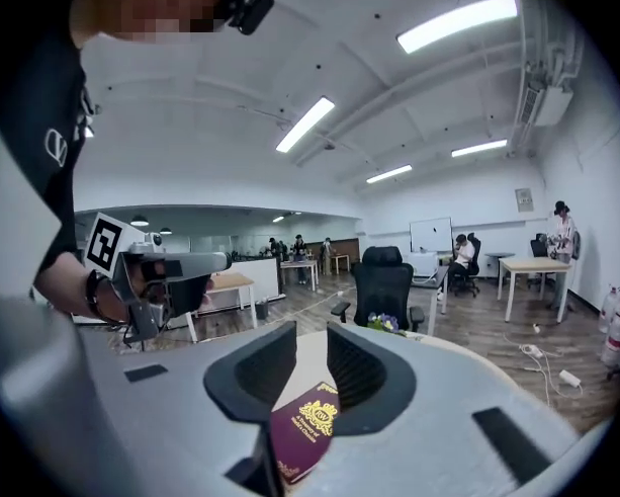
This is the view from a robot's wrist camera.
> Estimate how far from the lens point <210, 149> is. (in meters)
2.546 m
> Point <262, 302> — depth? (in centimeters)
246.3 cm
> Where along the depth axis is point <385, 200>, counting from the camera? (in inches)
185.0 in
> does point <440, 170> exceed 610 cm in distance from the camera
nope
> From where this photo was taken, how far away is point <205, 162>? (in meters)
2.511 m
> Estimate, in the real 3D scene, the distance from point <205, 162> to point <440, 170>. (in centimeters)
590.2 cm
